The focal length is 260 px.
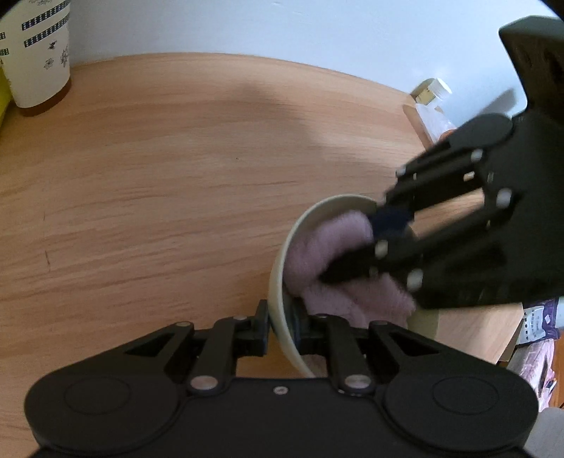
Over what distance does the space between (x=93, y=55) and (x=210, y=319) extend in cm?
29.4

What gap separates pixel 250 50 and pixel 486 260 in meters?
0.32

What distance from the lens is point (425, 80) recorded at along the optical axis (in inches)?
14.43

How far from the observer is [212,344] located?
0.257ft

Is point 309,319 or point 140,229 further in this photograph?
point 140,229

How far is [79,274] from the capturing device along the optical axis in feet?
0.43

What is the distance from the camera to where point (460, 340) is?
0.24 meters

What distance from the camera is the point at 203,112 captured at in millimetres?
209

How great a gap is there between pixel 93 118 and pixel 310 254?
0.21 m

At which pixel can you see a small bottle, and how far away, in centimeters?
[433,94], 36.4 centimeters

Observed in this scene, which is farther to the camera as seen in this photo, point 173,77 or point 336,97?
point 336,97

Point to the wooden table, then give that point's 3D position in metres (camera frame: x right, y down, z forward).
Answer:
[176, 175], at (-0.077, -0.048, 0.181)

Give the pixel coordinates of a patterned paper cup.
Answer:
[35, 53]

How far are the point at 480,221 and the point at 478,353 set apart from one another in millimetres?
291

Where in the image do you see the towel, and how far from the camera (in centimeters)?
[327, 246], 14.1 centimeters

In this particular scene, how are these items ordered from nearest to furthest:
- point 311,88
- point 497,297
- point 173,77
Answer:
point 497,297 < point 173,77 < point 311,88

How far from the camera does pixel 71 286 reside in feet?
0.42

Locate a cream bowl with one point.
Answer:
(278, 282)

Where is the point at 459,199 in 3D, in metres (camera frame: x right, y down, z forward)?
(0.275, -0.064, 0.335)

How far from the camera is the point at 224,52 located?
249 millimetres

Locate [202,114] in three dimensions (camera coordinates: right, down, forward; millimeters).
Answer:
(-69, -112, 208)

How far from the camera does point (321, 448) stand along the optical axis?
0.04 metres
